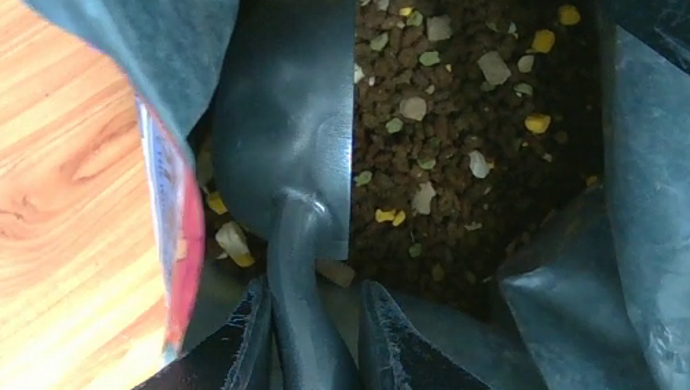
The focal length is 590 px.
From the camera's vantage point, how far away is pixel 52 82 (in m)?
0.322

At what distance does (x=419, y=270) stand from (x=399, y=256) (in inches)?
0.51

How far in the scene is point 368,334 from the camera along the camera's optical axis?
119mm

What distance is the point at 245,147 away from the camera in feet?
0.530

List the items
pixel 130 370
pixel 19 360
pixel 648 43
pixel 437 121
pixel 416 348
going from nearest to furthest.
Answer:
1. pixel 416 348
2. pixel 648 43
3. pixel 437 121
4. pixel 19 360
5. pixel 130 370

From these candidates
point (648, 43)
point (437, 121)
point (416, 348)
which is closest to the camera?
point (416, 348)

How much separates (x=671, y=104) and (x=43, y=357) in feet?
1.055

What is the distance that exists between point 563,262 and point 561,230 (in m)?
0.027

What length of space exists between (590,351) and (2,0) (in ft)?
1.088

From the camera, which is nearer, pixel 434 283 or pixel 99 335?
pixel 434 283

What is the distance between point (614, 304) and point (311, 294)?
0.135 meters

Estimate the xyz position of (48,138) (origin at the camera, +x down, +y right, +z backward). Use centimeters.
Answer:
(-3.1, -16.4, -32.1)

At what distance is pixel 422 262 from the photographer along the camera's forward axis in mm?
280

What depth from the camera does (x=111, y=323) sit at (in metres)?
0.332

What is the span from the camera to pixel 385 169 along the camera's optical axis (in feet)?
0.873

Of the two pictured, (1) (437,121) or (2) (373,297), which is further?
(1) (437,121)

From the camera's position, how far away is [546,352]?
21.2 centimetres

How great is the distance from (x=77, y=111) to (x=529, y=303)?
0.843 feet

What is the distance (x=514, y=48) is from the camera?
0.884 ft

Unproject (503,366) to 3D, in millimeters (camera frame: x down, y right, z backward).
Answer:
(68, 63, -234)

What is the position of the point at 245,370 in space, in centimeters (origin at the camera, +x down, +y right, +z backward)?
(2.7, -1.5, -8.8)

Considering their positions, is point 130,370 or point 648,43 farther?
point 130,370

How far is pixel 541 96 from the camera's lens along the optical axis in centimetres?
27.6
